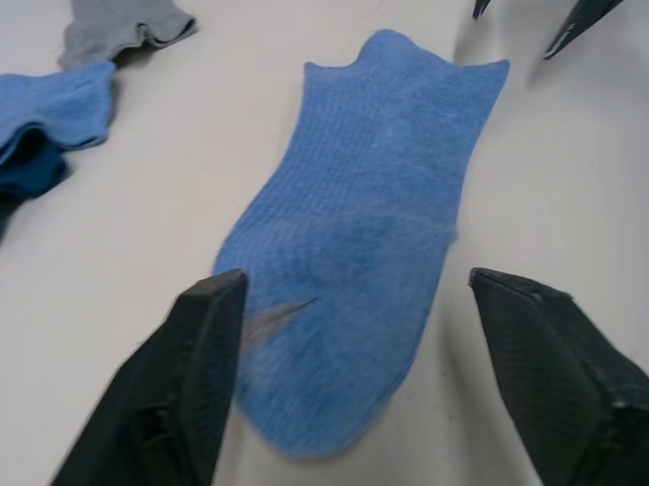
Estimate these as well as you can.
Who's closer to the camera, point column 140, row 32 or point column 92, row 18?

point column 140, row 32

For this photo, is point column 418, row 223 or point column 300, row 130 closer to the camera?

point column 418, row 223

Depth estimate for point column 337, row 210, please. In meters, please. Round it.

0.14

Estimate the distance from the camera to point column 380, row 105. In meters, please. Round it.

0.18

Estimate how far from the lens point column 318, row 258 is. In meters, please. Round it.

0.12

So how far is point column 140, row 32 from point column 418, row 223? In meters, please. Round it.

0.23

